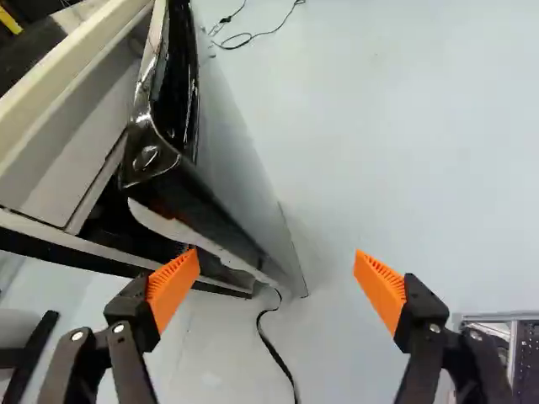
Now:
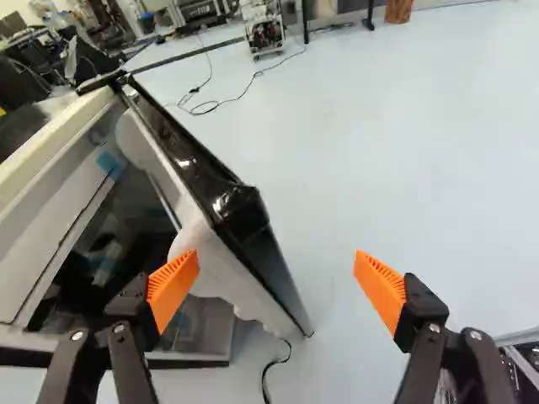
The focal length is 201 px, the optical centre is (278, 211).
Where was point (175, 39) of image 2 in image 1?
out of view
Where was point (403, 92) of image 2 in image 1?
[475, 37]
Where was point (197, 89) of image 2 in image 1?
[229, 19]
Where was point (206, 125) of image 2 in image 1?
[237, 62]
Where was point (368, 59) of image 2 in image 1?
out of view
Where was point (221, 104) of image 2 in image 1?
[254, 38]
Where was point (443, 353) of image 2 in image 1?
on the gripper
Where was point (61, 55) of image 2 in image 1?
out of view
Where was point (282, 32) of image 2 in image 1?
out of view
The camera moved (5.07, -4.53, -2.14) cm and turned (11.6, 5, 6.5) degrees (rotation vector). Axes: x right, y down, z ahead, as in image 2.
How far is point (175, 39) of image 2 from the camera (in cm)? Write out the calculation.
In image 1: out of view, so can't triangulate
Depth by eye ≈ 477.0 cm
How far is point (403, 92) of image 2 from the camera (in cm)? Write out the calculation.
In image 1: (475, 37)
Lens distortion: too large to triangulate
Depth by eye ≈ 168.3 cm
